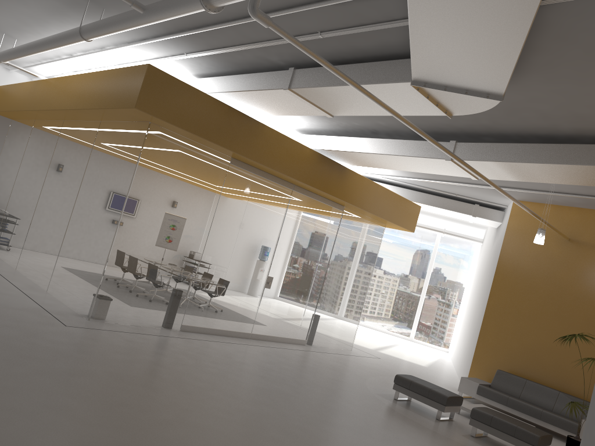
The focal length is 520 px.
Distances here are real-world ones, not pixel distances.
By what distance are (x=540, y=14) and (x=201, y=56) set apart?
521 centimetres

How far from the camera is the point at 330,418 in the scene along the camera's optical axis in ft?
21.3

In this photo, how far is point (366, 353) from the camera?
42.8 feet

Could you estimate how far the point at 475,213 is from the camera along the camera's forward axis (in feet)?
43.1

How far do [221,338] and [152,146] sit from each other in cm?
377

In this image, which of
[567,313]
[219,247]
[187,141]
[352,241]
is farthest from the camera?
[352,241]

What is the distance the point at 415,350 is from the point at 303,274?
24.8 ft

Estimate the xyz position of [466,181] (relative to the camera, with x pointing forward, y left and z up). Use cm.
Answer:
(1141, -374, 92)

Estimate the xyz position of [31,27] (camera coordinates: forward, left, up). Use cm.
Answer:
(923, 476, 351)

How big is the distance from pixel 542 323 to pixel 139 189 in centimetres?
851

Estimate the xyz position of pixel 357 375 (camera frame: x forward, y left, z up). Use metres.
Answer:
(9.85, -1.14, -2.92)

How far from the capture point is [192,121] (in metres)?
8.24

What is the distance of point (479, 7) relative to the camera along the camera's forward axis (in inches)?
159

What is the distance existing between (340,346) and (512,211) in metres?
5.14

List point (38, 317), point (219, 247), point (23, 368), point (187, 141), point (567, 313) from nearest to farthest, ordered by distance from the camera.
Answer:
point (23, 368)
point (38, 317)
point (187, 141)
point (219, 247)
point (567, 313)

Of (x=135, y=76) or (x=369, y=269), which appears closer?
(x=135, y=76)

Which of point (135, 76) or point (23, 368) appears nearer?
point (23, 368)

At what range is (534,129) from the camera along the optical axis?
23.9 ft

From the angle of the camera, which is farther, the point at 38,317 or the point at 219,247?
the point at 219,247

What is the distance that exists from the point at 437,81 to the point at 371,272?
25.8ft

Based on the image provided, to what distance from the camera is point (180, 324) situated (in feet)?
30.3

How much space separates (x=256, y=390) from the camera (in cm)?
682

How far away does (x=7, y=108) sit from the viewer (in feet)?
40.0
